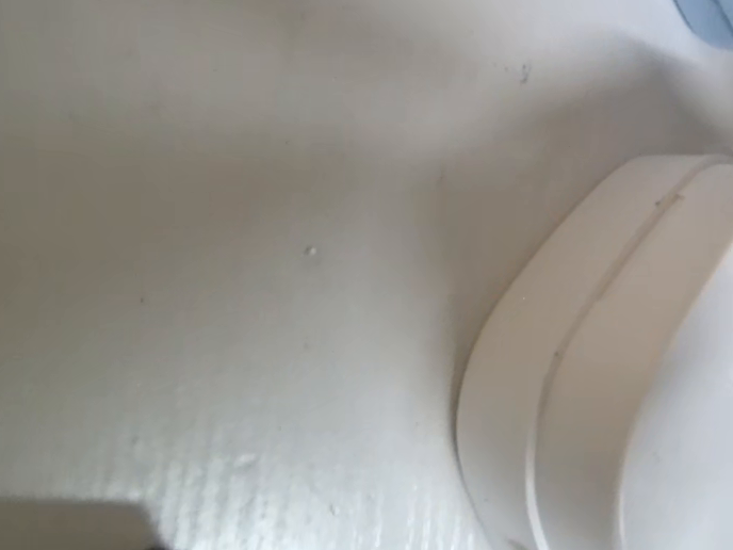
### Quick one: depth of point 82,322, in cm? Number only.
10

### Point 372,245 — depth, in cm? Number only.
12

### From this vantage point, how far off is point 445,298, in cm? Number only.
13

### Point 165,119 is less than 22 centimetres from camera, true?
yes

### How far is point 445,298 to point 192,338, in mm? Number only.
43

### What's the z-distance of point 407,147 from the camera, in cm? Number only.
12

